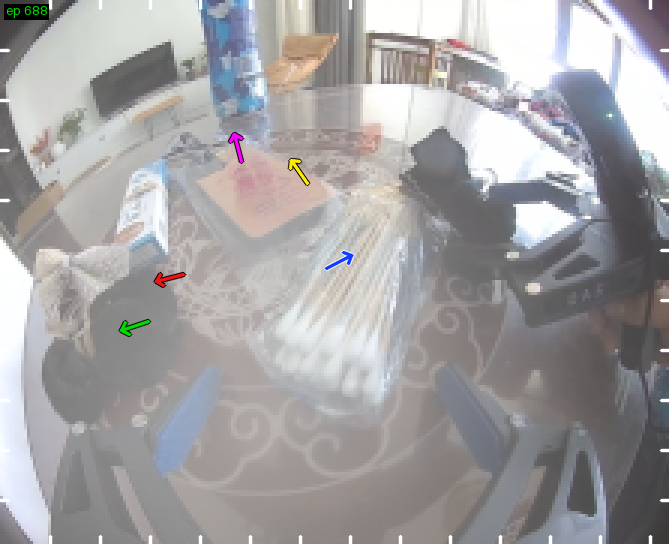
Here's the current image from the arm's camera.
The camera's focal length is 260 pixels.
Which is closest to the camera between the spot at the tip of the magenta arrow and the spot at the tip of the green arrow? spot at the tip of the green arrow
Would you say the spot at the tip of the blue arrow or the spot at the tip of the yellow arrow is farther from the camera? spot at the tip of the yellow arrow
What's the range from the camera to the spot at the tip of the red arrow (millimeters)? 112
